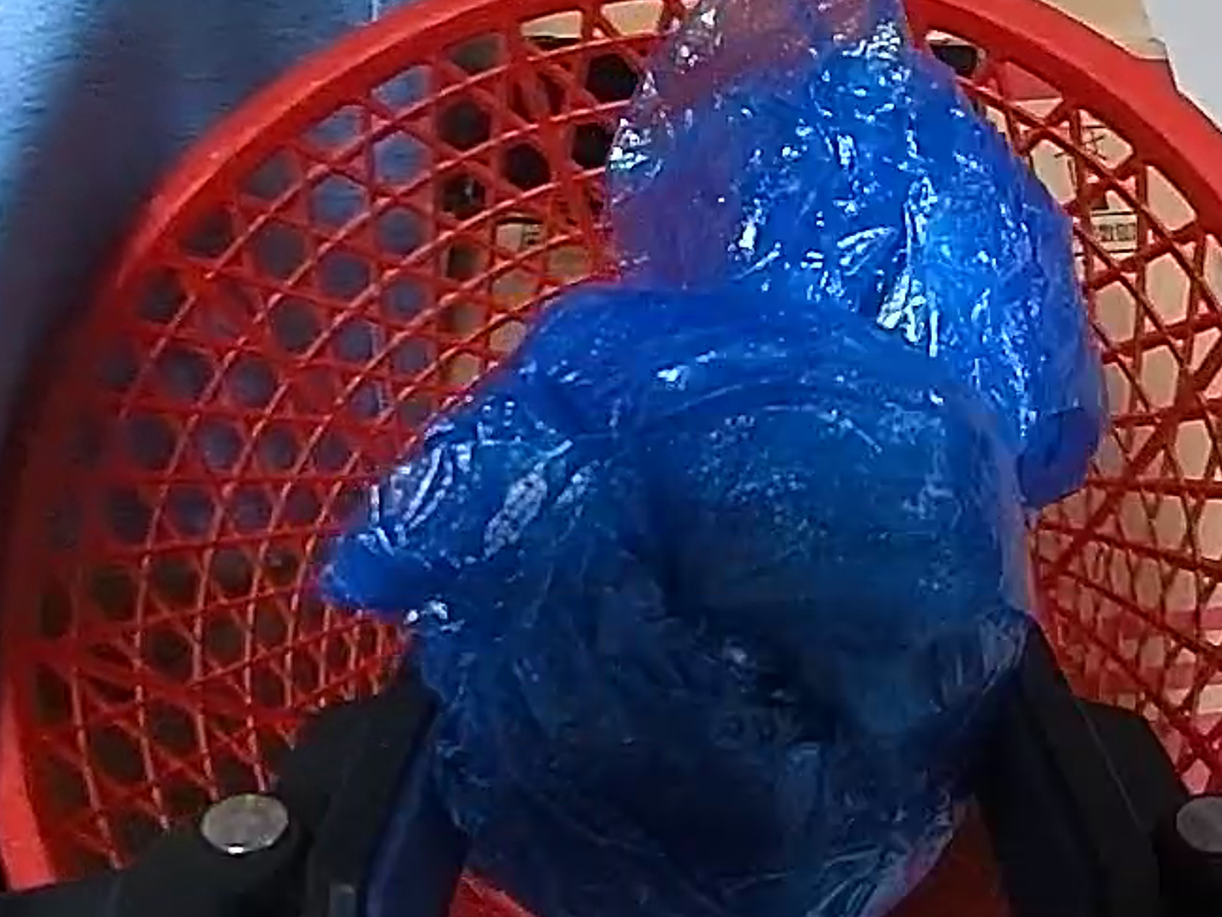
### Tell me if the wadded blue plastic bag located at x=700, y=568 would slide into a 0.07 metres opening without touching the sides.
Yep

